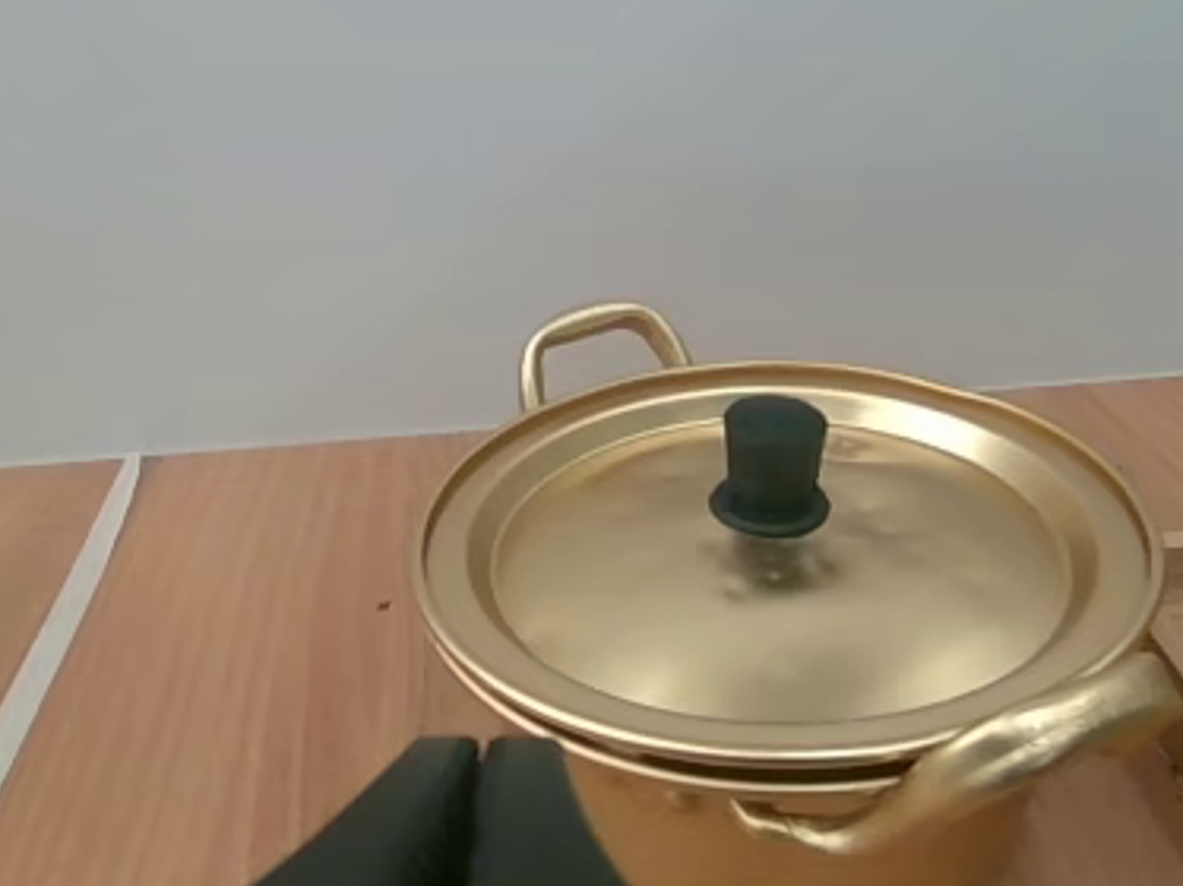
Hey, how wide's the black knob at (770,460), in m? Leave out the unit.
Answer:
0.021
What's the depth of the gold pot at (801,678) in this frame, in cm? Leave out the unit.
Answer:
24.2
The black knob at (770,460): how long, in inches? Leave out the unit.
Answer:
1.3
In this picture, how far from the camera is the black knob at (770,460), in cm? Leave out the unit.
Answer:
27.3
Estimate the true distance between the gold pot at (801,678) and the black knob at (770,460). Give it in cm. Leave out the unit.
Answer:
5.3
